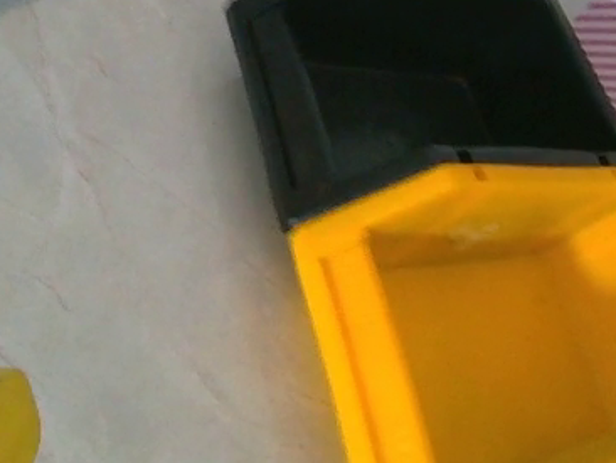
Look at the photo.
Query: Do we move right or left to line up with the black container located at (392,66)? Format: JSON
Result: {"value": "right"}
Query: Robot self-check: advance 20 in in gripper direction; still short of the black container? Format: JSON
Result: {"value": false}
